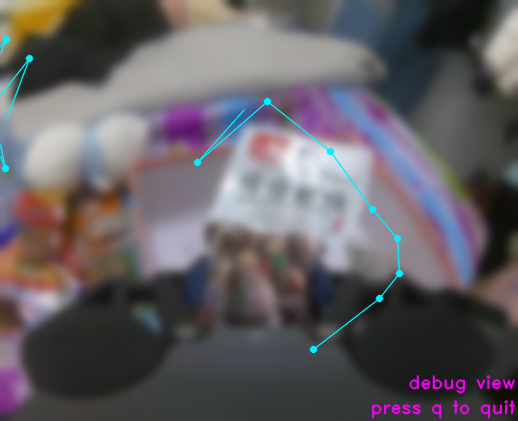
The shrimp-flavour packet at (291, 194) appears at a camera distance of 6.5 inches.
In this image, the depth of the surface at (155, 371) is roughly 1.7 inches.
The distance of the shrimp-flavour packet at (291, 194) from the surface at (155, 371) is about 5.4 inches.
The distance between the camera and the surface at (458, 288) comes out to 8.6 inches.
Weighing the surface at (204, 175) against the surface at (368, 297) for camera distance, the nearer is the surface at (368, 297).
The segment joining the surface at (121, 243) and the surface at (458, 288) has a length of 17.3 inches.
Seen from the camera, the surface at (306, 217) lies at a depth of 6.1 inches.
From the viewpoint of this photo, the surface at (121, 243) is 10.7 inches away.
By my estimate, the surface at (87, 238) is 9.6 inches from the camera.
